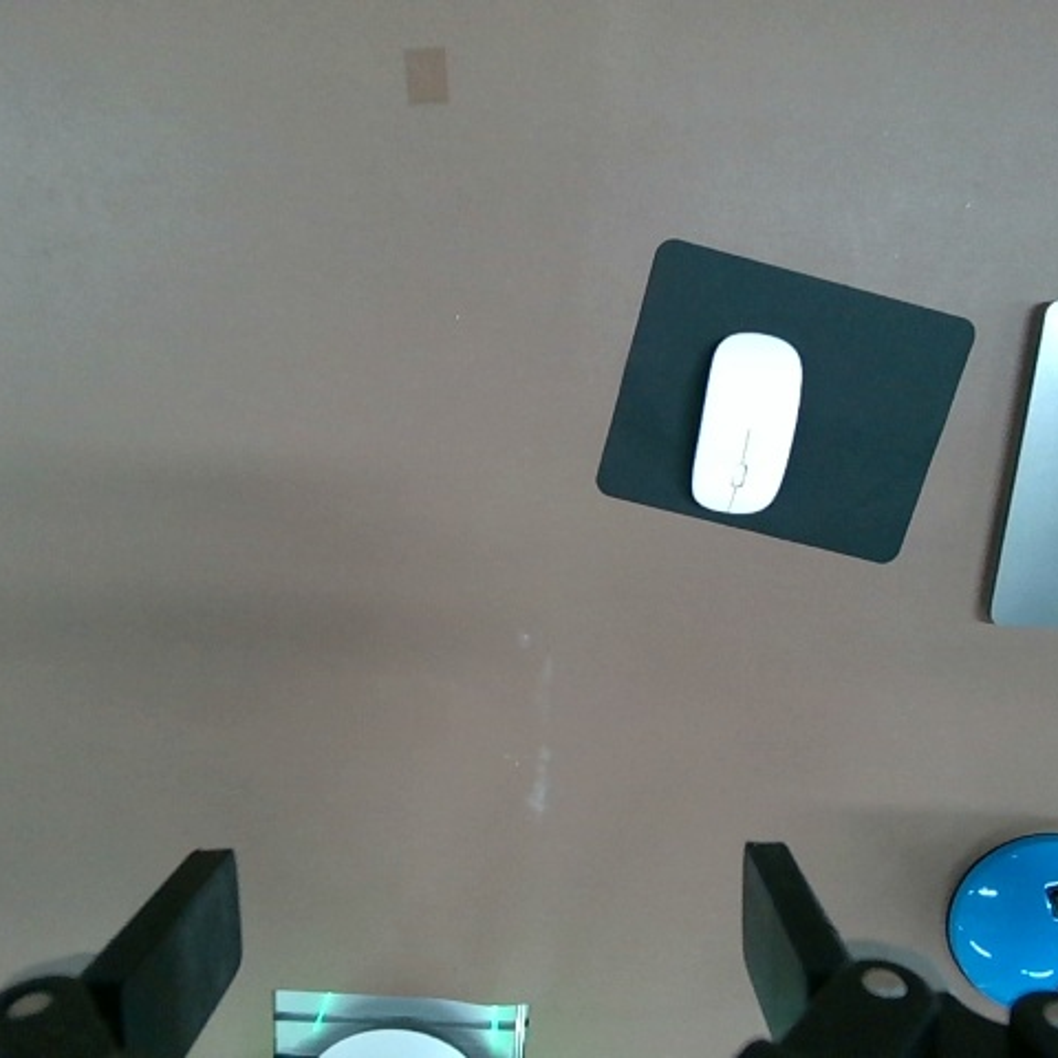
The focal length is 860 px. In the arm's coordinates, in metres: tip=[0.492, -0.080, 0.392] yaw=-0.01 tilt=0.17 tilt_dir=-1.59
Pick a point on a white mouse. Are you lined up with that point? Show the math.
White mouse: at (754, 375)
Where the gripper would land: (532, 474)
Gap right in the image ≈ 0.136 m
Gap up in the image ≈ 0.062 m
Image right, in the arm's axes = (cos(yaw), sin(yaw)) = (cos(-0.01), sin(-0.01)) = (1.000, -0.010)
Image up, in the arm's axes = (-sin(yaw), cos(yaw)) = (0.010, 1.000)
Move = gap right · image right + gap up · image up = 0.136 · (1.000, -0.010) + 0.062 · (0.010, 1.000) = (0.137, 0.061) m
New position = tip + move = (0.492, -0.080) + (0.137, 0.061) = (0.629, -0.019) m
Distance to move = √(0.137² + 0.061²) = 0.150 m
Lined up (within 0.02 m)? 0.150 ≥ 0.02, so no
